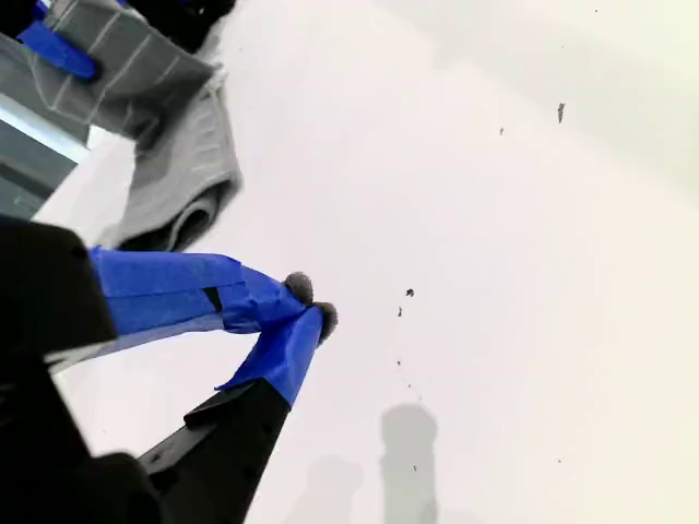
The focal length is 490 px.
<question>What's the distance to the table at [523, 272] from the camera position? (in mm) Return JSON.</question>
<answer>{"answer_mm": 134}</answer>
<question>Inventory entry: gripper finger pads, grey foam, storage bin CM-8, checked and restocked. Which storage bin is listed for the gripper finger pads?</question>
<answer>CM-8</answer>
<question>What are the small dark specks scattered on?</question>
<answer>The small dark specks are on a white table surface.</answer>
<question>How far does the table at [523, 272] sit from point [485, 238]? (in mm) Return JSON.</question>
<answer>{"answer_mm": 18}</answer>
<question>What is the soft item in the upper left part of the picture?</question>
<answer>A grey striped cloth</answer>
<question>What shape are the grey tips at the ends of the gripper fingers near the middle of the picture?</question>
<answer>The grey tips are rounded.</answer>
